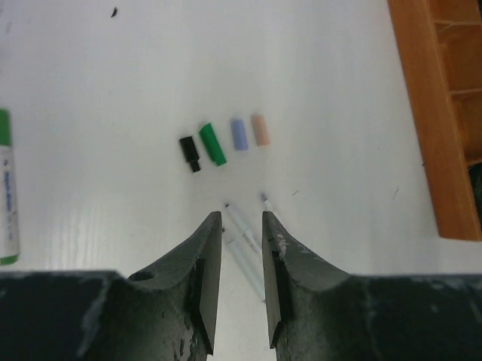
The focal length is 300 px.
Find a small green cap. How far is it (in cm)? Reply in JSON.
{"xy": [5, 141], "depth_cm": 23.1}
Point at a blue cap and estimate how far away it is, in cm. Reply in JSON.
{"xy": [239, 139], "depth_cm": 29.1}
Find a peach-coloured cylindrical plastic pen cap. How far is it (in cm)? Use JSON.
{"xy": [258, 122], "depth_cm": 30.0}
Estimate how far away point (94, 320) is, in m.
0.031
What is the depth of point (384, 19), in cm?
37.6
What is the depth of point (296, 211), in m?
0.310
